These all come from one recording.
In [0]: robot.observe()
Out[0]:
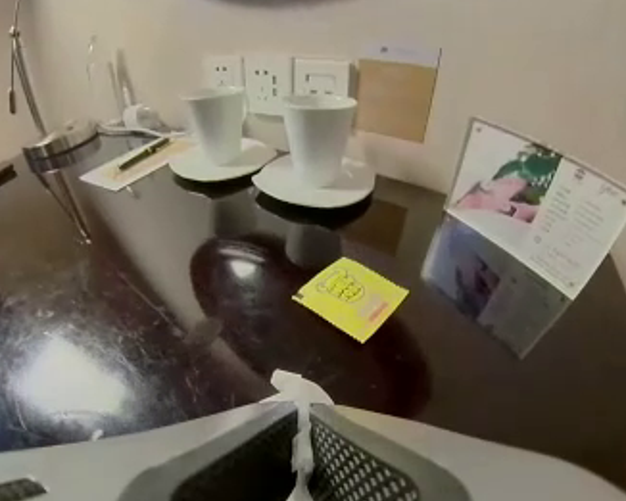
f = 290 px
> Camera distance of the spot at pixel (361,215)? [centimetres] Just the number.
30.5
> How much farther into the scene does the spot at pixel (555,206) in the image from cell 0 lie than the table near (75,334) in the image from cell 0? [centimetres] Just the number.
4.0
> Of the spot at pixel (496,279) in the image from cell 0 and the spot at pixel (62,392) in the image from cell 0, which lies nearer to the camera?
spot at pixel (62,392) in the image from cell 0
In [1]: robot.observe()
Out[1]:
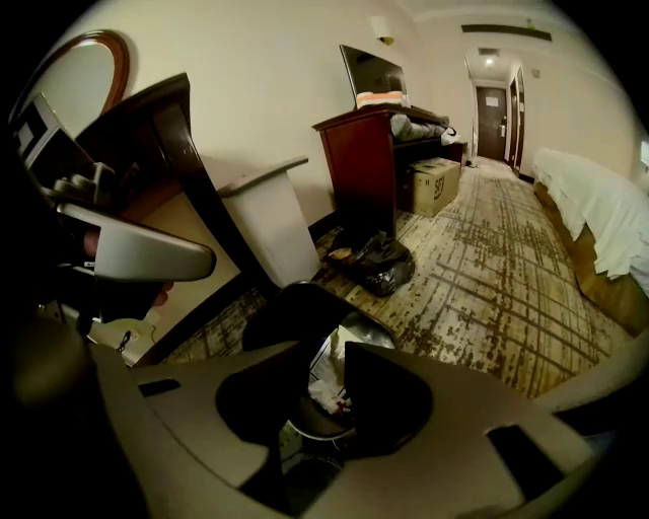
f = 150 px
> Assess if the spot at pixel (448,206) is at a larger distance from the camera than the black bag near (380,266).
yes
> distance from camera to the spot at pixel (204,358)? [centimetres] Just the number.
55.4
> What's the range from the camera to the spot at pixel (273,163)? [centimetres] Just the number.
67.6
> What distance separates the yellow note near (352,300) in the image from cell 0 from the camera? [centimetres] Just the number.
21.4
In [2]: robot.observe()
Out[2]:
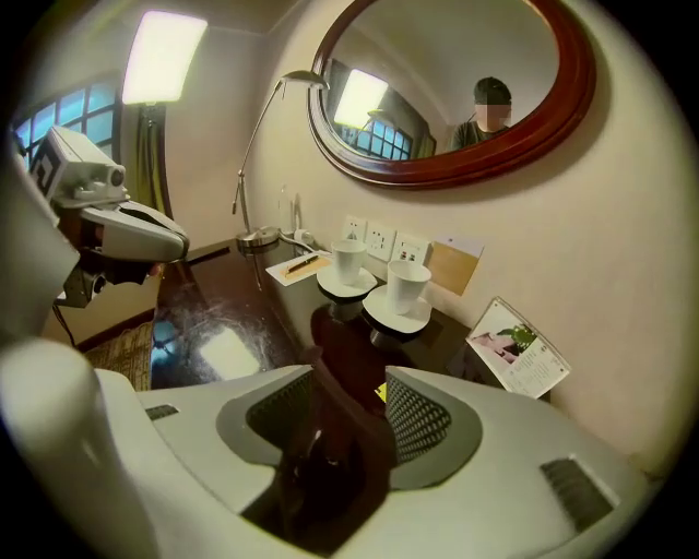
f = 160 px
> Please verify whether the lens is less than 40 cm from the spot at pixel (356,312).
yes
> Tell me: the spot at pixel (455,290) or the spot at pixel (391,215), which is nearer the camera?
spot at pixel (455,290)
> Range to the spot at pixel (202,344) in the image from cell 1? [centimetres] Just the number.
61.6
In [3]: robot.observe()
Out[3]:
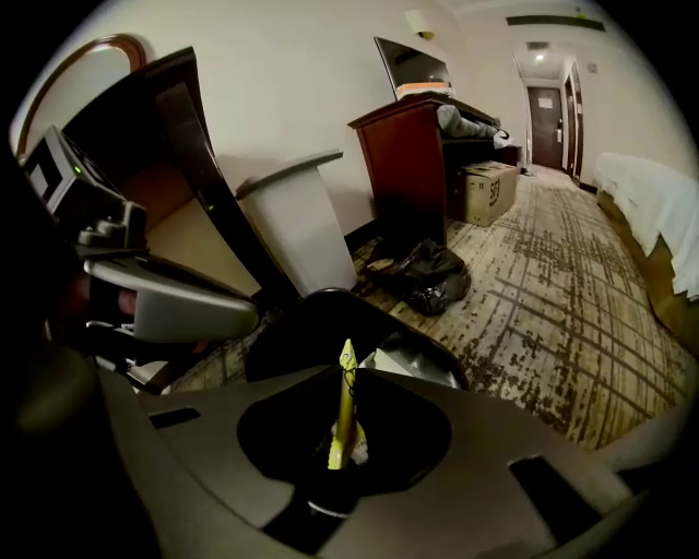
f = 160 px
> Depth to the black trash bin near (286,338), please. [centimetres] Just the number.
28.2
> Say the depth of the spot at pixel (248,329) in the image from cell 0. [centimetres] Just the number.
19.2
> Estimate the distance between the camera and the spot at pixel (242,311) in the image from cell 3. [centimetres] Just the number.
8.7
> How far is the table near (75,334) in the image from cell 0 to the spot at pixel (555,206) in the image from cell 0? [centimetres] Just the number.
41.0
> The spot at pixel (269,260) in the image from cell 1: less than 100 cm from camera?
yes
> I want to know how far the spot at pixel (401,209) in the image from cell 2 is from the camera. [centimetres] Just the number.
36.7
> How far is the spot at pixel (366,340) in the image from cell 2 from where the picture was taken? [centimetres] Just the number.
27.8
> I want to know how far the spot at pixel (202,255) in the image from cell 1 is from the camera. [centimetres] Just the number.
8.4
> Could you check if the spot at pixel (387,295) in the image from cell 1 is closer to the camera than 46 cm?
no
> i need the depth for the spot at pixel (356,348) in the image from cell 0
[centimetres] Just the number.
18.3
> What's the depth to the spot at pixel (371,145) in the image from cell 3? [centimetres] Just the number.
66.9
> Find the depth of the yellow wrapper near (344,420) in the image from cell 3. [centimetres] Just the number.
8.9
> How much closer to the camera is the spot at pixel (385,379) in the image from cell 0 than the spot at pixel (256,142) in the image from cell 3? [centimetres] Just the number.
32.2
